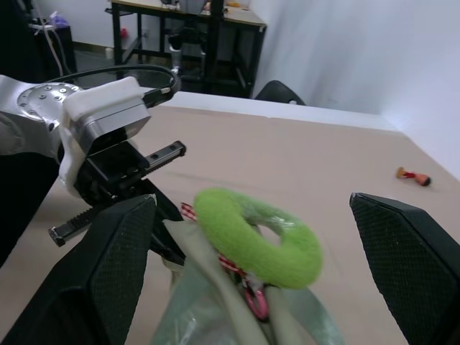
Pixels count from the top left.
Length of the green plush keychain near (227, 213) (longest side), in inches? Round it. ~3in
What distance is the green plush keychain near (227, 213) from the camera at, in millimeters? ~153mm
